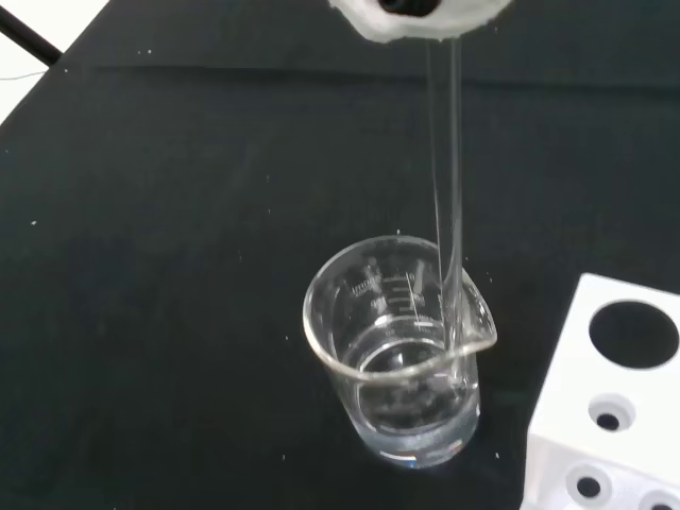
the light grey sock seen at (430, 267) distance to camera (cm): not visible
